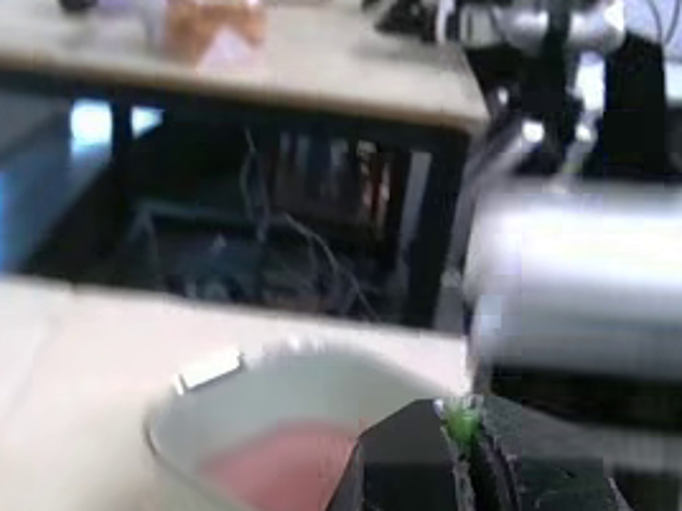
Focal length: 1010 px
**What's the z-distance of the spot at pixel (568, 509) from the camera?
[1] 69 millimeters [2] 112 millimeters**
[1]

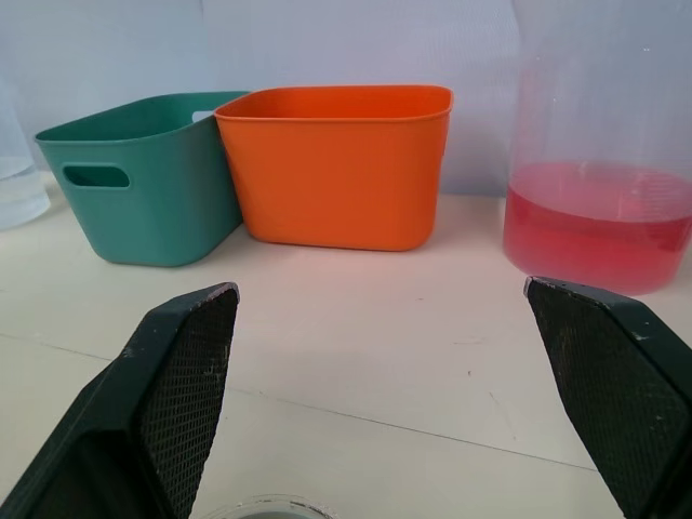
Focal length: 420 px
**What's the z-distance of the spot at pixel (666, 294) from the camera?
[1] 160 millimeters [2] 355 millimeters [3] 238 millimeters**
[2]

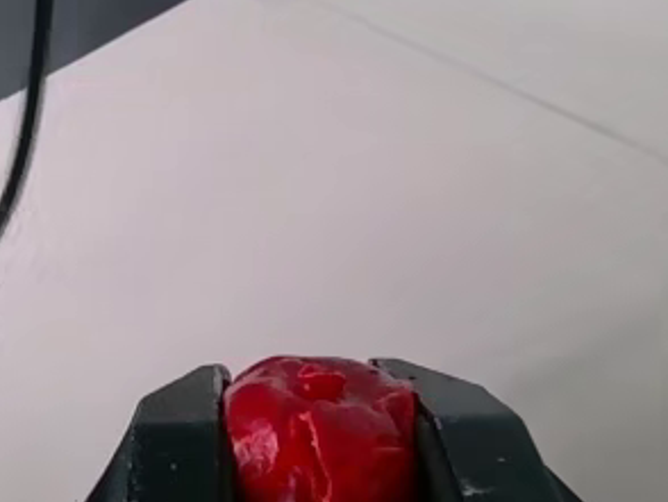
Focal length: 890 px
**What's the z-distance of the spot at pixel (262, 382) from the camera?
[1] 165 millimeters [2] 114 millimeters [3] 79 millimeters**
[3]

